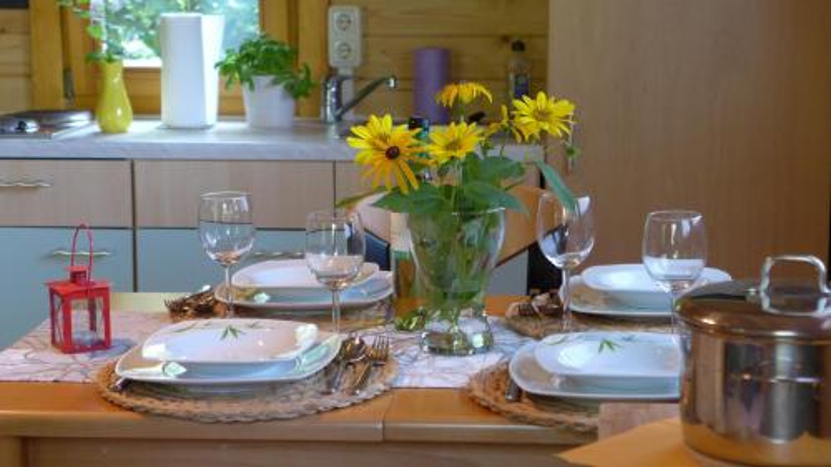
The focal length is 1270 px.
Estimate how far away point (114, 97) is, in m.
3.443
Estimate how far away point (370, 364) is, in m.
1.646
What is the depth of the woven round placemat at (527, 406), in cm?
145.5
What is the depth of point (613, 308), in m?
1.896
